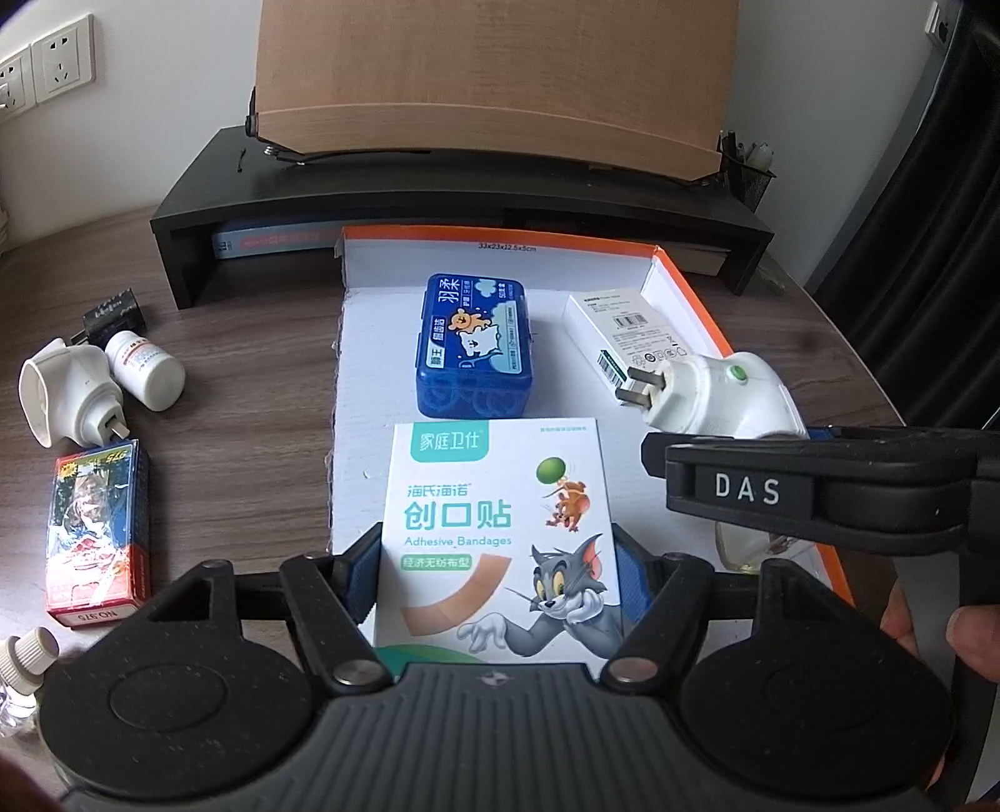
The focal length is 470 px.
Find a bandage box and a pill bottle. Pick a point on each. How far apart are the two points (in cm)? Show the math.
Bandage box: pixel (500, 538), depth ≈ 12.8 cm
Pill bottle: pixel (145, 369), depth ≈ 19.7 cm
Offset in the image plane ≈ 20.0 cm
Depth offset = 19.7 - 12.8 = 6.9 cm
Distance = √(offset in the image plane² + depth offset²) = √(20.0² + 6.9²) = 21.2 cm
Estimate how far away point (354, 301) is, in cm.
29.2
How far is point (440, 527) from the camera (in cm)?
13.1
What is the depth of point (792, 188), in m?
0.546
